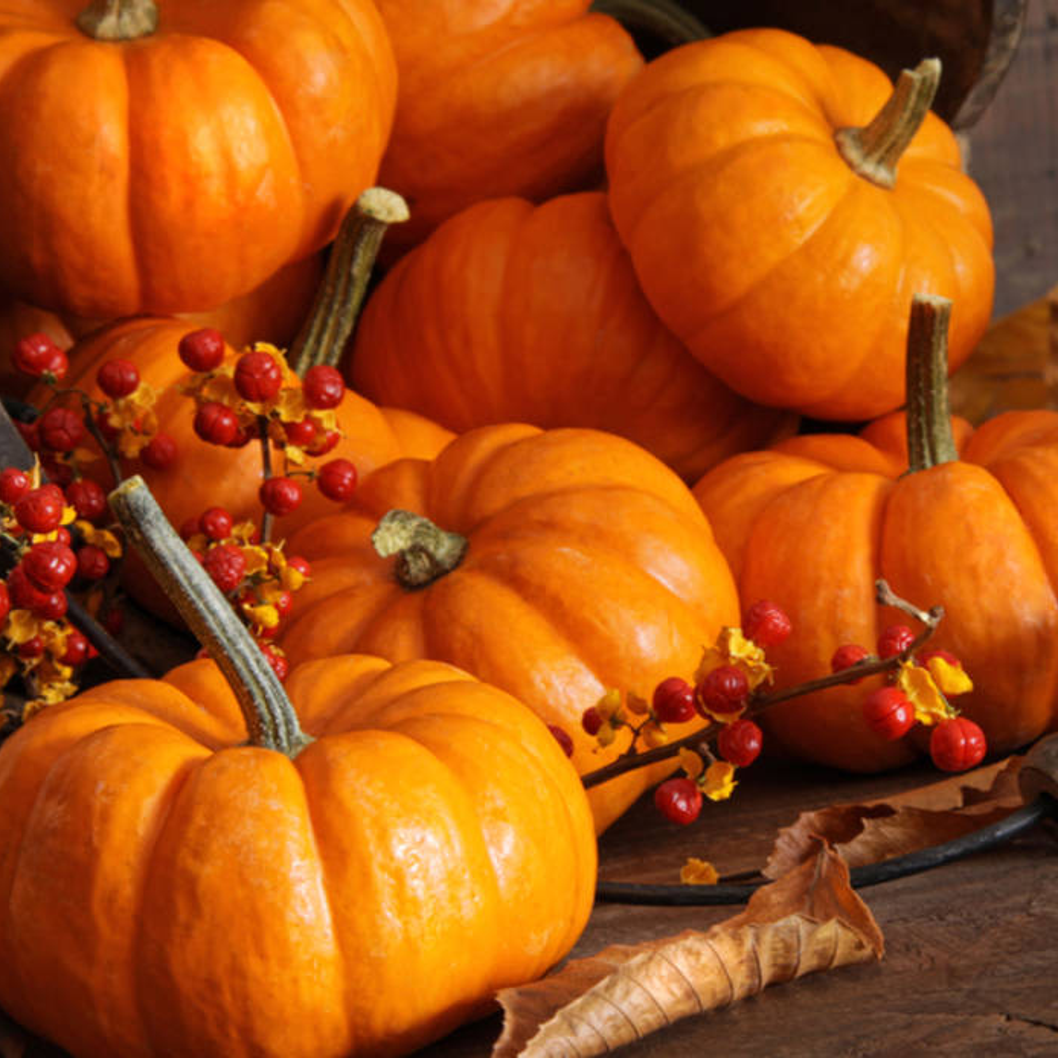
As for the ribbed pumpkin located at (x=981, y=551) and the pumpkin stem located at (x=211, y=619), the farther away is the ribbed pumpkin.
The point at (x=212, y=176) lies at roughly 49.0 cm from the camera.
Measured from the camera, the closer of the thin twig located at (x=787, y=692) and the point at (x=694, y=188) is the thin twig located at (x=787, y=692).
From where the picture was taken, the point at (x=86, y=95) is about 47.9 cm away.
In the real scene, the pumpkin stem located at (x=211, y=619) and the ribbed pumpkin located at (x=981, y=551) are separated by 17.1 cm, point to point.
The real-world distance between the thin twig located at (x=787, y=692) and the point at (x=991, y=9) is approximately 23.5 cm.
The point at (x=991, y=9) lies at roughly 58.1 cm from the camera.
